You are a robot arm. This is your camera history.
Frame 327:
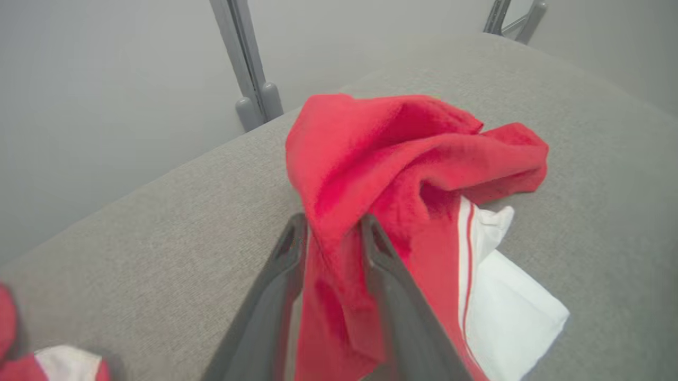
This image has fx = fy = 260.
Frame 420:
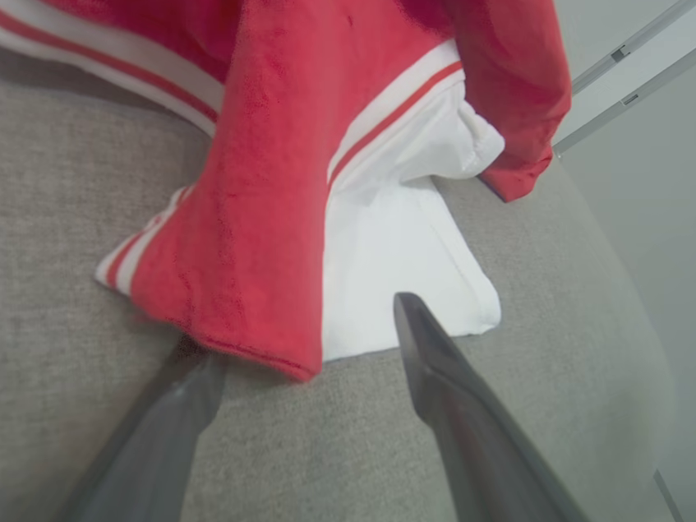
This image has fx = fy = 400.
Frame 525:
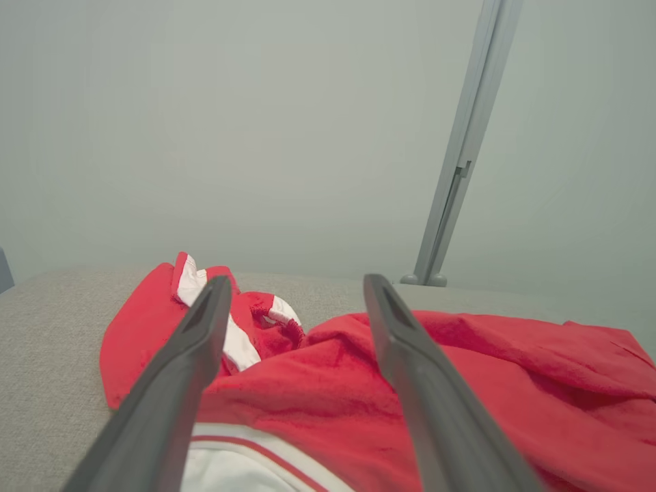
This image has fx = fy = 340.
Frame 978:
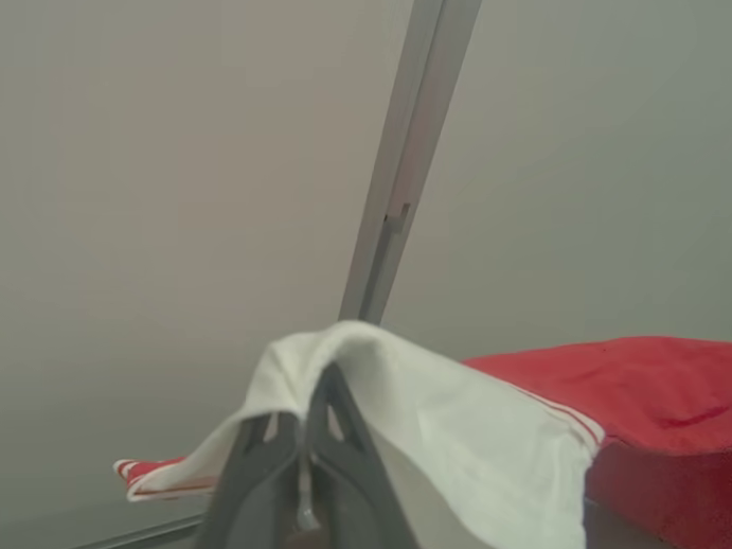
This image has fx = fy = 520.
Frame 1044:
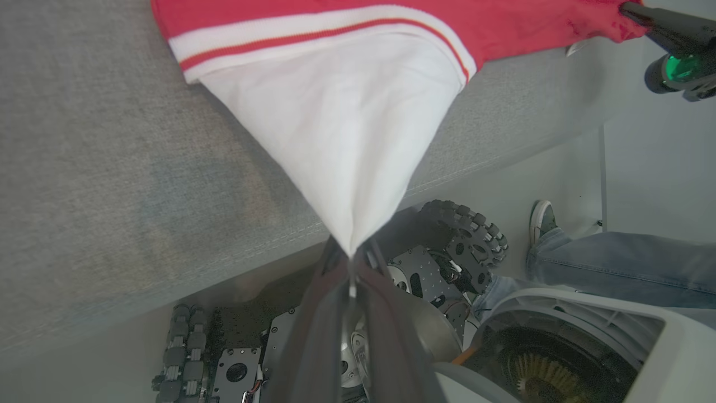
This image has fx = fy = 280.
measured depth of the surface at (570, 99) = 0.301 m.
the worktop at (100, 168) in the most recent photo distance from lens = 0.108 m.
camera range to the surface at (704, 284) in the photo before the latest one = 0.980 m.
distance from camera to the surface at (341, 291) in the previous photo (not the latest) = 0.559 m.
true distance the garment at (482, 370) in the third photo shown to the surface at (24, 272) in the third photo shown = 0.917 m.
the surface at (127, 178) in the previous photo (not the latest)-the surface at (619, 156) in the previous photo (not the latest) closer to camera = The surface at (127, 178) in the previous photo (not the latest).
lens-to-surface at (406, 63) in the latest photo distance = 0.126 m.
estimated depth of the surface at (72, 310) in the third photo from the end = 0.332 m.
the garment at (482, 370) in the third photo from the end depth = 0.249 m.
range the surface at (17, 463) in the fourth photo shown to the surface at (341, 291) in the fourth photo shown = 0.366 m.
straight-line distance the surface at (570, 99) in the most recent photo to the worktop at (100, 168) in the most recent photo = 0.406 m.
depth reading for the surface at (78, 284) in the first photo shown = 0.215 m.
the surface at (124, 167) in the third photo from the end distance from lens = 0.614 m.
